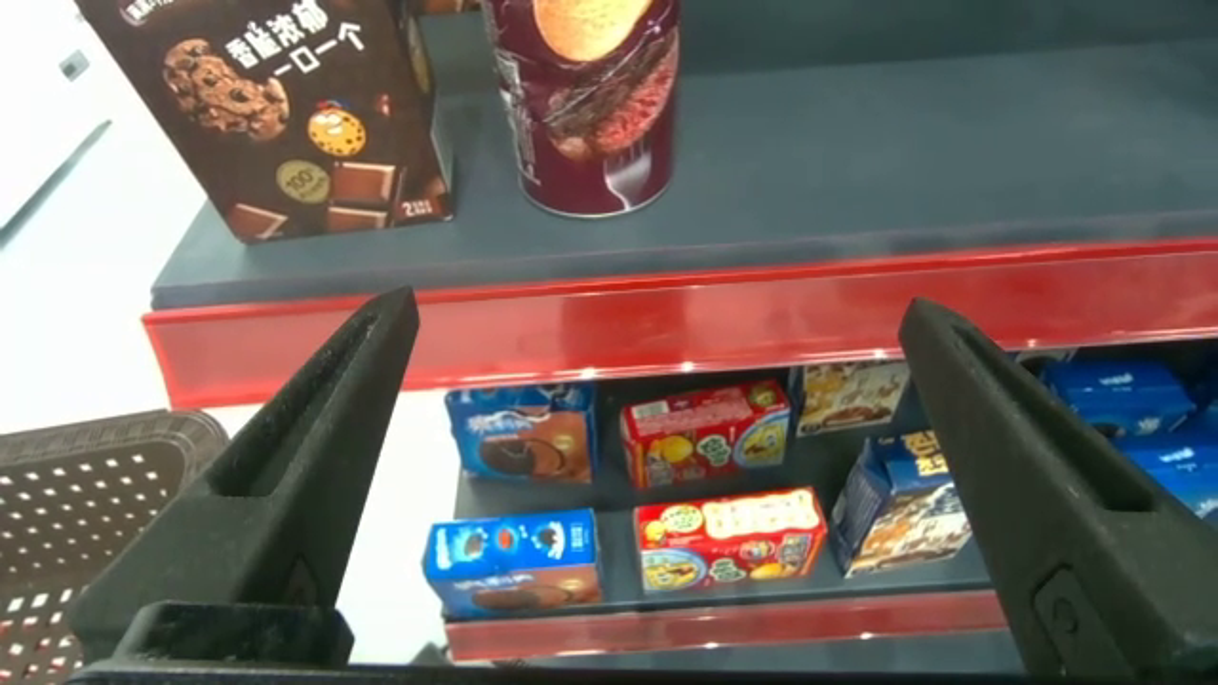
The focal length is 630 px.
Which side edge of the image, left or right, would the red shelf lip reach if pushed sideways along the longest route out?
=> left
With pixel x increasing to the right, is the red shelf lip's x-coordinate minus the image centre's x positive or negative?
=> positive
